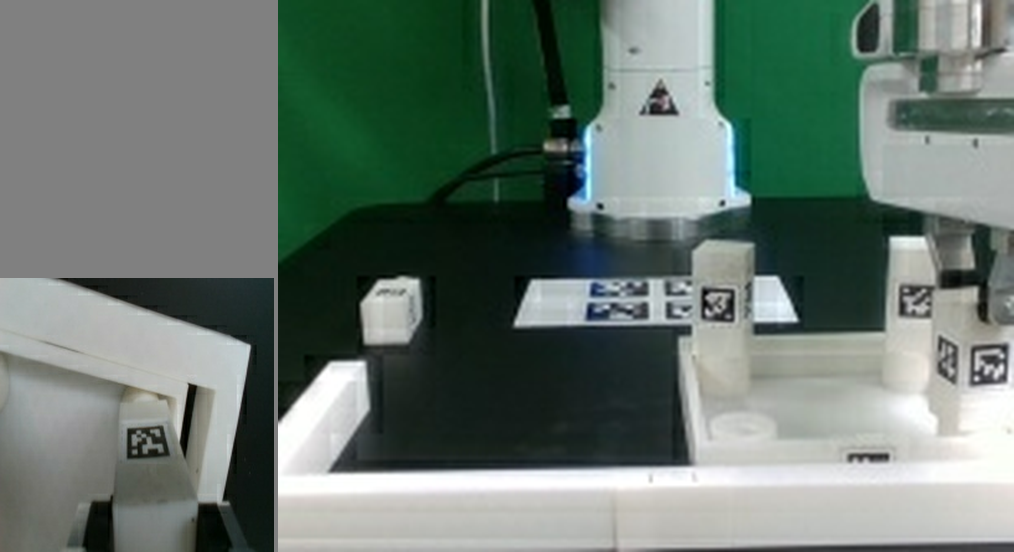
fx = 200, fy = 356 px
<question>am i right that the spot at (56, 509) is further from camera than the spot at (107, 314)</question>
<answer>yep</answer>
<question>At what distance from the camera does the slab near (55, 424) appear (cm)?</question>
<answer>15.7</answer>
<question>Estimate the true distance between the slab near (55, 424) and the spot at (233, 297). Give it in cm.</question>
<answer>15.0</answer>
